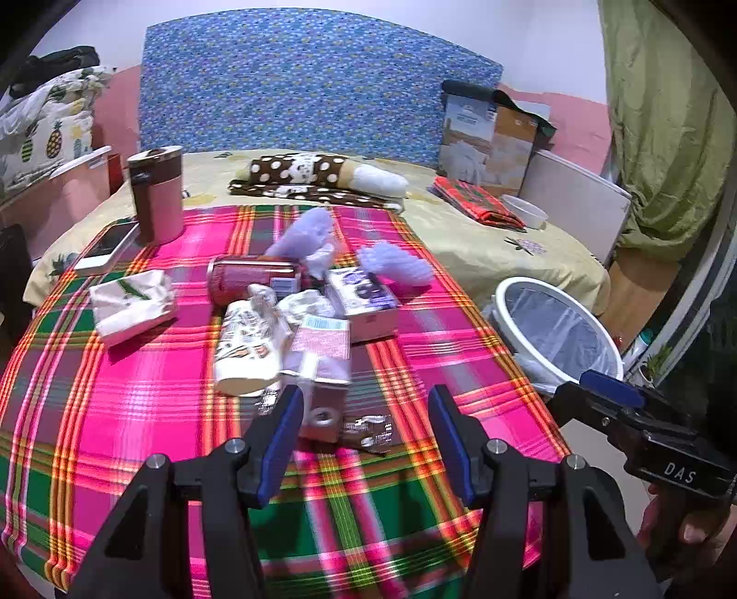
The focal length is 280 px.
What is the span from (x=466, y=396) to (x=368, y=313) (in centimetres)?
11.1

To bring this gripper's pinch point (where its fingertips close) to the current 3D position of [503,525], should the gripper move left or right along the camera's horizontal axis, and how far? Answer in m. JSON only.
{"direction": "right", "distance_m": 0.031}

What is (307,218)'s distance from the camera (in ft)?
0.736

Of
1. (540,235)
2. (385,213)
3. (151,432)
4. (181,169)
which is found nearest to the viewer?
(151,432)

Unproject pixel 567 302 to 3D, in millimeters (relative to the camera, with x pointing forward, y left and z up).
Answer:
(412, -361, 26)

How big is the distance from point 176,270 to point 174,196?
0.389 ft

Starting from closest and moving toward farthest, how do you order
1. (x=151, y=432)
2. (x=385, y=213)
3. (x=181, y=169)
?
(x=151, y=432) → (x=181, y=169) → (x=385, y=213)

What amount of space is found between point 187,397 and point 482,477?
0.657 feet

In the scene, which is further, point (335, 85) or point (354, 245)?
point (335, 85)

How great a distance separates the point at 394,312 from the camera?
0.246 meters

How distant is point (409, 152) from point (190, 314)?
150.1 centimetres

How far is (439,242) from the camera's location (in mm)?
656

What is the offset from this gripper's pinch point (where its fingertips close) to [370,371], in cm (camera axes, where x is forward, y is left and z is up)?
(10.2, -0.5, -0.9)

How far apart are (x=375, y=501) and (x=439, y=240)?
61.8 cm

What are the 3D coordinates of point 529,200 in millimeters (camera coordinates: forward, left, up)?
(1241, -875, 624)

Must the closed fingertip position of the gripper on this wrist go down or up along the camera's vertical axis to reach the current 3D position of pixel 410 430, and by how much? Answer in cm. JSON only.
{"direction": "down", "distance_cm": 4.7}

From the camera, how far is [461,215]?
0.875 meters

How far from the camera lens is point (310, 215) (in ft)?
0.740

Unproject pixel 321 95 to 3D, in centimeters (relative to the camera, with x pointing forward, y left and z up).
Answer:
(105.3, 21.1, 107.6)

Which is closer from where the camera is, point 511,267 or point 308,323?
point 308,323

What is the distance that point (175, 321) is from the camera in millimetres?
230

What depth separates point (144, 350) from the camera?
0.195 meters

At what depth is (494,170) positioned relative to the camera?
1099 mm

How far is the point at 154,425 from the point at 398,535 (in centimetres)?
18.0

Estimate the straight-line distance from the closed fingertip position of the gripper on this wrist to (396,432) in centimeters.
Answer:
8.1

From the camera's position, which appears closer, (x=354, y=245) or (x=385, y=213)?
(x=354, y=245)

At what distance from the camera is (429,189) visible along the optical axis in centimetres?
108.9
